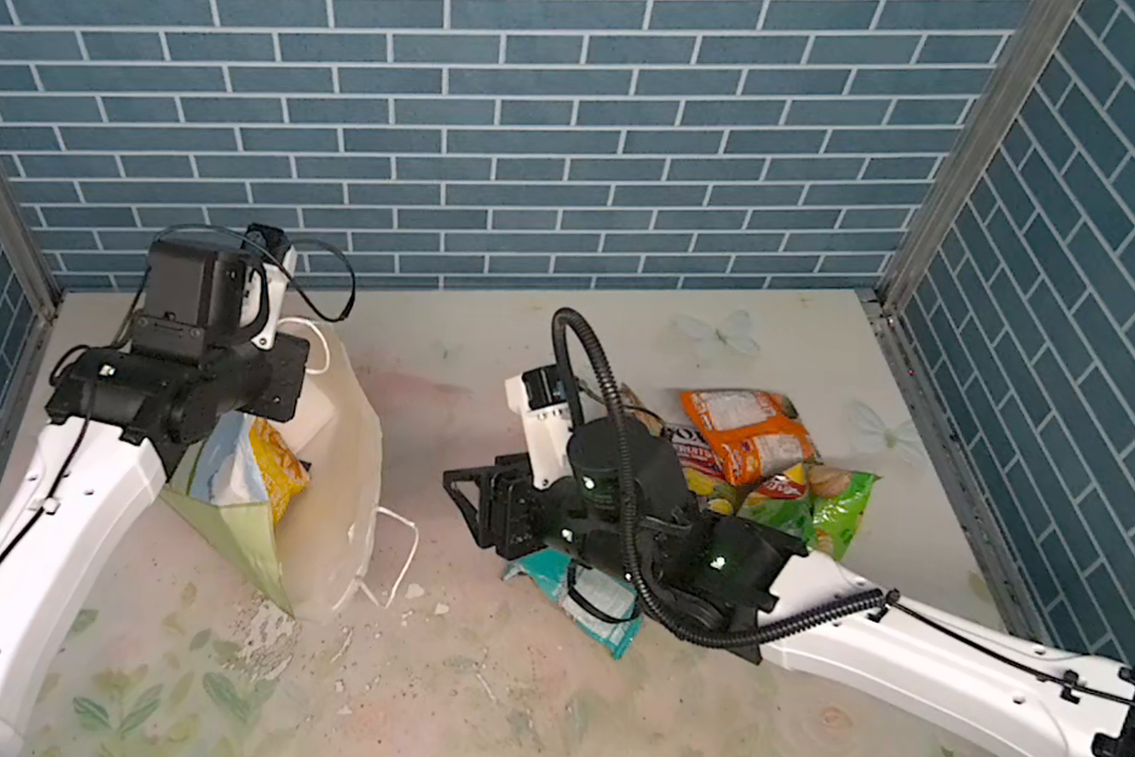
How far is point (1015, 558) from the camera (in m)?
1.03
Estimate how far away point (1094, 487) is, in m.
0.90
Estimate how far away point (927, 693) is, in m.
0.49
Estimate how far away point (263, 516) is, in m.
0.76
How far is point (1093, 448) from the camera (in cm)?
90.3
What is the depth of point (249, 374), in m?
0.67
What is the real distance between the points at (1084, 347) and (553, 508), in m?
0.64
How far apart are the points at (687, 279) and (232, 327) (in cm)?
83.8
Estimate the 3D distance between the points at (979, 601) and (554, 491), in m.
0.60
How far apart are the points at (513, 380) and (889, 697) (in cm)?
33.0
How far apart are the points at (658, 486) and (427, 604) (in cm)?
44.3
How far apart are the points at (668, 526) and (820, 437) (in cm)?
58.0
